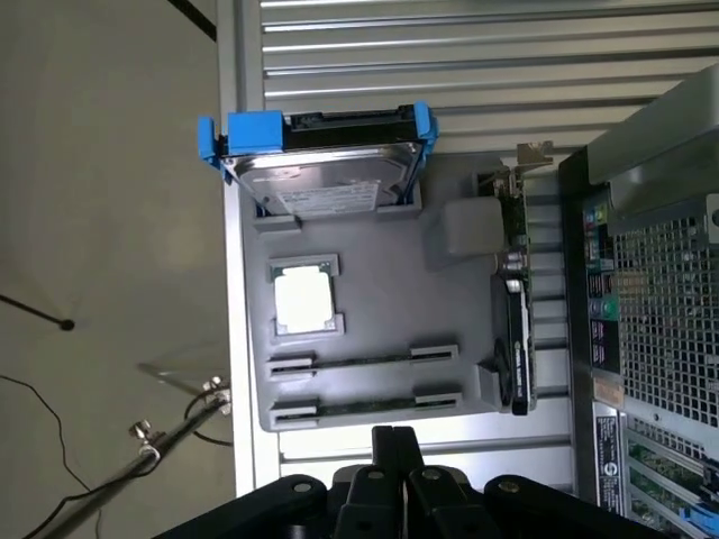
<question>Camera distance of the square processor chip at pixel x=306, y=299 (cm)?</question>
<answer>34.2 cm.</answer>
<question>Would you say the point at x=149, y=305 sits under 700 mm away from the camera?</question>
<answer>No</answer>
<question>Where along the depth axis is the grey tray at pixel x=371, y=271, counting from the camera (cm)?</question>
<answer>I'd estimate 35.6 cm.</answer>
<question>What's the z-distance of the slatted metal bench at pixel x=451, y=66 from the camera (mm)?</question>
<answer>375 mm, roughly.</answer>
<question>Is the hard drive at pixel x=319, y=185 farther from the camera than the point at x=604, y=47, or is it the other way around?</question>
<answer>The point at x=604, y=47, it's more distant.</answer>
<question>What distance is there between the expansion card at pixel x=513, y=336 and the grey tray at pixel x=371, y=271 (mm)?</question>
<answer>It's about 123 mm.</answer>
